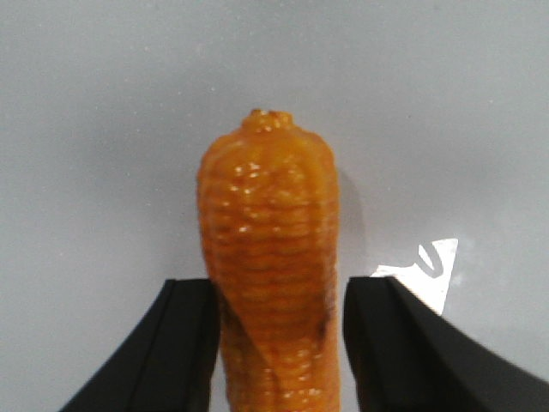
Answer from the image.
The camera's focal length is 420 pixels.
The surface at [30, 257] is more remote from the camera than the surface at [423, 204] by 27 millimetres.
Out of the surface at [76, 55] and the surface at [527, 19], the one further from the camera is the surface at [76, 55].
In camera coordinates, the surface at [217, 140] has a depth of 126 millimetres.
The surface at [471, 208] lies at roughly 149 millimetres from the camera.
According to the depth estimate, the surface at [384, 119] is 147 millimetres from the camera.
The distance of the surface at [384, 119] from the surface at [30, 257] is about 153 millimetres.
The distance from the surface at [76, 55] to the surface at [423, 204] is 138 millimetres.
